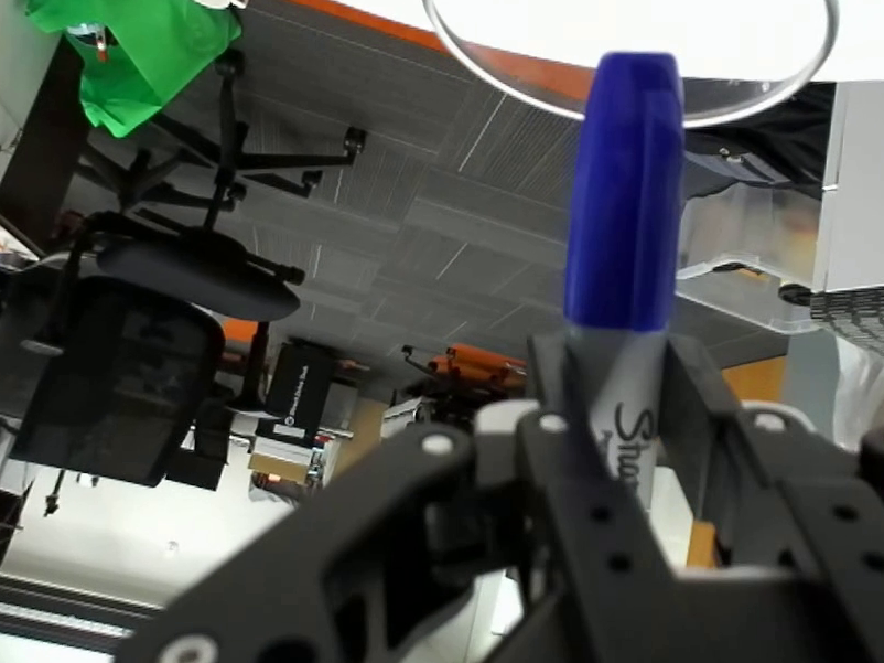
Edge to edge, the blue cap seen at (626, 203) spans 0.02m.
A ruler laid along the blue cap seen at (626, 203) would read about 0.05m.
